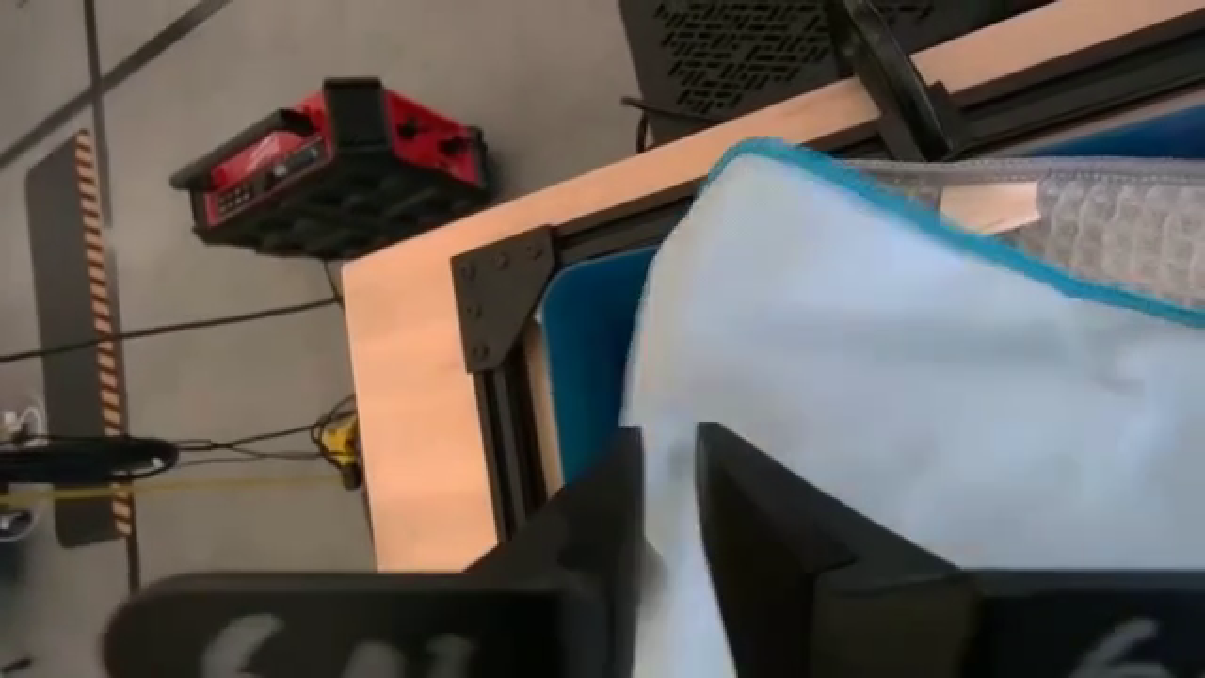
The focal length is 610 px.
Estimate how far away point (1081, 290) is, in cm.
15.8
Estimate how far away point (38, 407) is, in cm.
239.0
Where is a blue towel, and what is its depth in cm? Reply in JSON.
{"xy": [885, 377], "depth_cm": 15.9}
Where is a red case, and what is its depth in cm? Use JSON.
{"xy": [339, 161], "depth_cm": 106.8}
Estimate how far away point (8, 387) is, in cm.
249.9
